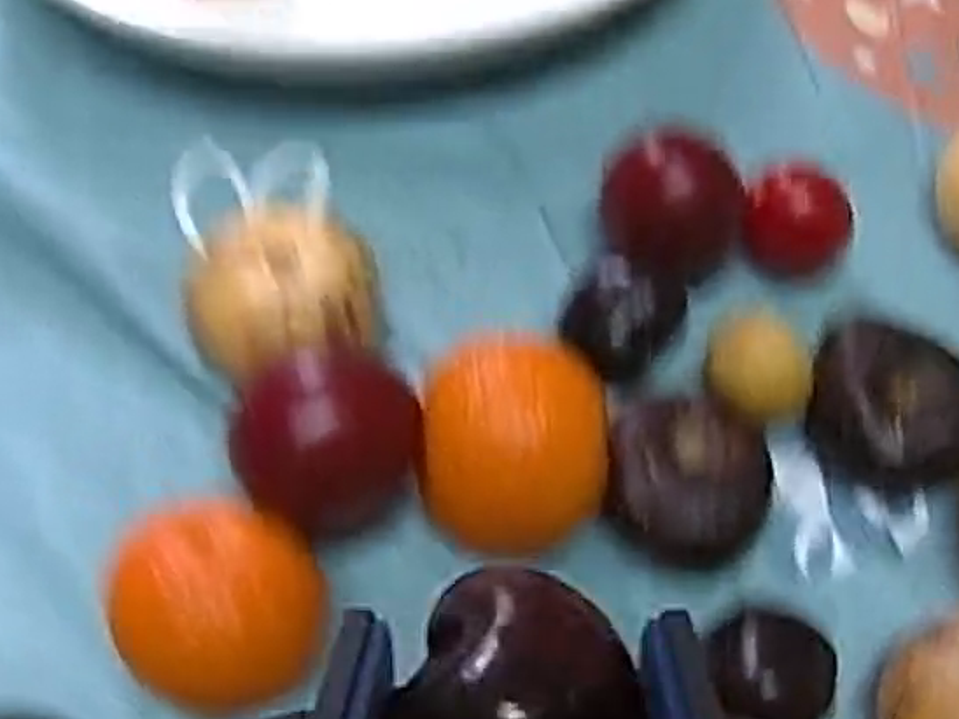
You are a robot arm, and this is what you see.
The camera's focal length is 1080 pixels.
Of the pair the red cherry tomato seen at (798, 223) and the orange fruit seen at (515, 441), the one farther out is the red cherry tomato.
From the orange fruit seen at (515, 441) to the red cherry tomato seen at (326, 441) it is 4 centimeters.
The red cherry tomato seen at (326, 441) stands 4 centimeters high.
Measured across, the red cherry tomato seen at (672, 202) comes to 4 centimeters.
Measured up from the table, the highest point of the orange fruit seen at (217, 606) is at 3 centimeters.
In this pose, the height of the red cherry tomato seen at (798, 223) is 2 centimeters.
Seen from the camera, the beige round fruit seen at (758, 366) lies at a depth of 25 centimeters.
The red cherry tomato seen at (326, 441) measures 4 centimeters across.
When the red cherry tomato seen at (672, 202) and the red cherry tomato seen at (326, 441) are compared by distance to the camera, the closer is the red cherry tomato seen at (326, 441).
